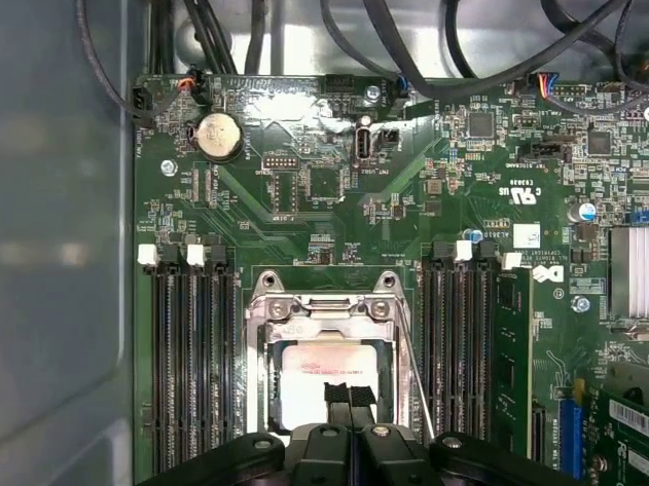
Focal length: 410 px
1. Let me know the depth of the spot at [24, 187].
0.122 m.
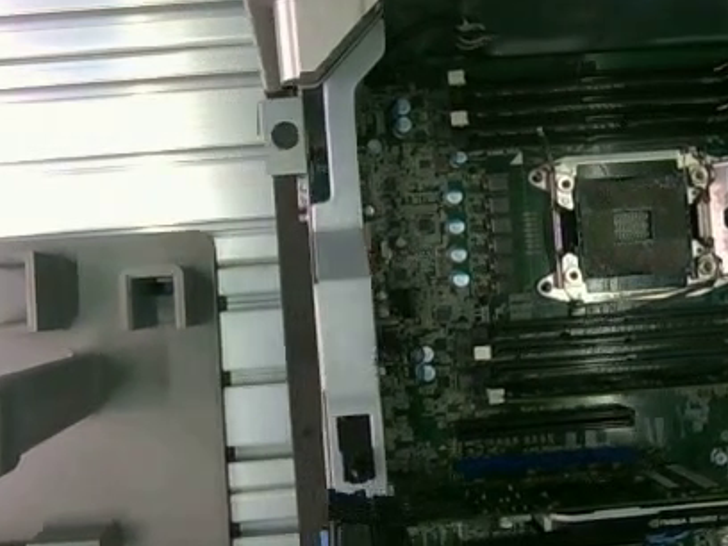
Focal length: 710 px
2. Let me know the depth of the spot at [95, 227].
0.366 m.
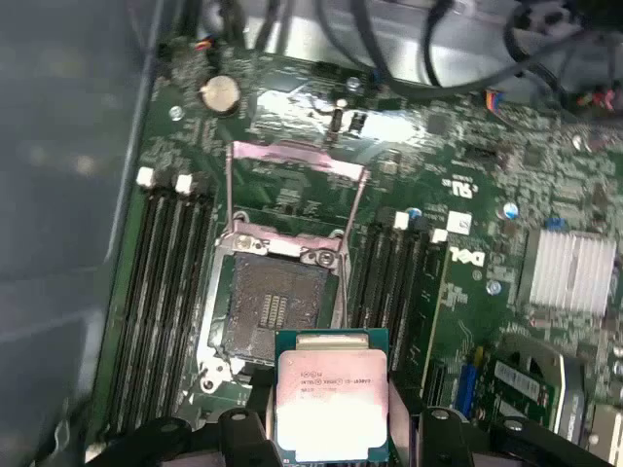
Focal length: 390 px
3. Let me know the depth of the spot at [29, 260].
0.146 m.
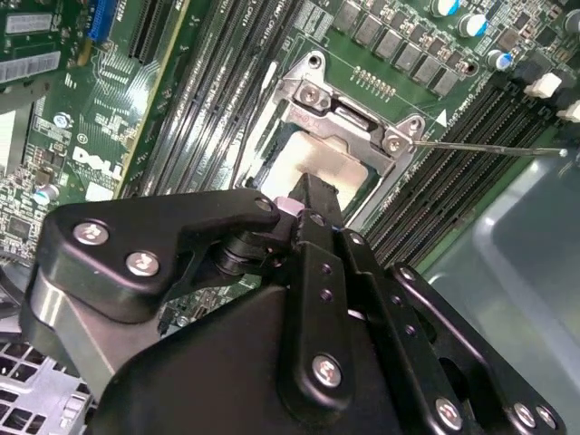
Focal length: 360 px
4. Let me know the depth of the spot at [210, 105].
0.168 m.
